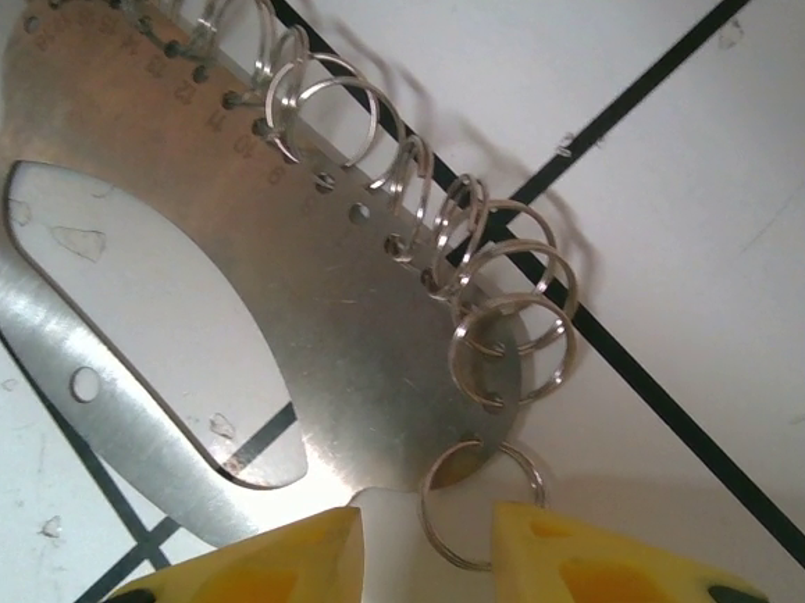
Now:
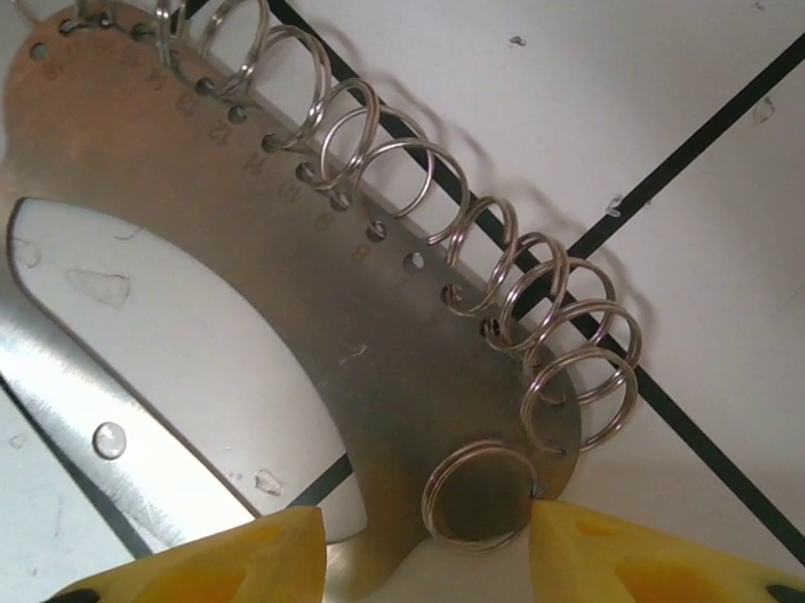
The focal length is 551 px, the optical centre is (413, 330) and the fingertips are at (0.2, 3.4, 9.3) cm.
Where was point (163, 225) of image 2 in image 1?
[135, 184]
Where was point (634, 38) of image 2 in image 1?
out of view
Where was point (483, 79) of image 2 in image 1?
[428, 21]
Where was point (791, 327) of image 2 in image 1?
[756, 269]
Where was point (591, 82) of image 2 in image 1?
[541, 16]
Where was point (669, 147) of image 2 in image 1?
[626, 80]
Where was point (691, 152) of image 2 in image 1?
[650, 83]
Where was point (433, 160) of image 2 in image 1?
[376, 104]
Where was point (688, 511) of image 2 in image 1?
[635, 469]
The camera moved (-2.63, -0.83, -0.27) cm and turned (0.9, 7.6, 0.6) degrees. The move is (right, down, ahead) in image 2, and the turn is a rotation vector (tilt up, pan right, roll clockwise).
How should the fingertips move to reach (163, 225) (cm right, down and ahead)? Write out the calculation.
In image 1: (135, 184)
Lens distortion: small
Without the rotation = (135, 184) rotated by (-0.9, -7.6, -0.6) degrees = (36, 185)
Parallax in x = 36 - 163 = -127 px
Pixels from centre = 36 - 413 = -377 px
Depth = (focal length * move right - pixels from centre * move ahead) / parallax = (551 * (-2.63) - (-377) * (-0.27)) / (-127) = (-1449.13 - 101.79) / (-127) = -1550.92 / (-127) = 12.2 cm
Right of the camera = (x - centre x) * depth / focal length = (163 - 413) * 12.2 / 551 = -5.5 cm
Down from the camera = (y - centre y) * depth / focal length = (225 - 330) * 12.2 / 551 = -2.3 cm
Offset = (right, down, depth) - fingertips = (-5.5, -2.3, 12.2) - (0.2, 3.4, 9.3) = (-5.7, -5.7, 2.9) cm
Would the fingertips close on that exact spot? no
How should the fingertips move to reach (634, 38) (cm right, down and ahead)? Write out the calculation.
In image 1: out of view, so can't triangulate
Depth ≈ 11.4 cm
Right of the camera = (x - centre x) * depth / focal length = (634 - 413) * 11.4 / 551 = 4.6 cm
Down from the camera = (y - centre y) * depth / focal length = (38 - 330) * 11.4 / 551 = -6.0 cm
Offset = (right, down, depth) - fingertips = (4.6, -6.0, 11.4) - (0.2, 3.4, 9.3) = (4.4, -9.4, 2.1) cm
Would the fingertips close on that exact spot? no
